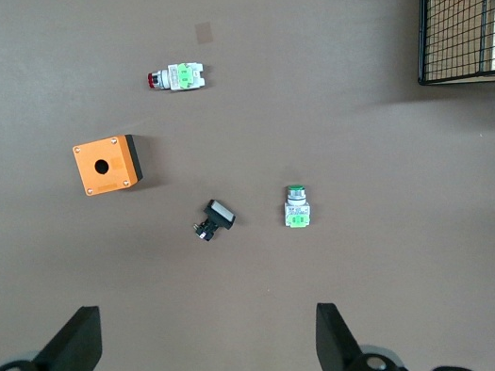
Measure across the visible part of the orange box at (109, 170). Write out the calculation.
Physical size: about 7.4 cm
Endpoints: (102, 140), (114, 189)
Size in the image = sqrt((114 - 102)^2 + (189 - 140)^2) = 50 px
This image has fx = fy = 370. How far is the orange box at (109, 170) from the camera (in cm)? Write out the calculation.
Depth = focal length * physical size / size in the image = 370 * 7.4 / 50 = 54.8 cm
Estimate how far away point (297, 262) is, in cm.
61.2
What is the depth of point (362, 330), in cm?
62.9
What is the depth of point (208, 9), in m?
0.55
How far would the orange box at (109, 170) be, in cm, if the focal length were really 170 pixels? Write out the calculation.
Depth = focal length * physical size / size in the image = 170 * 7.4 / 50 = 25.2 cm
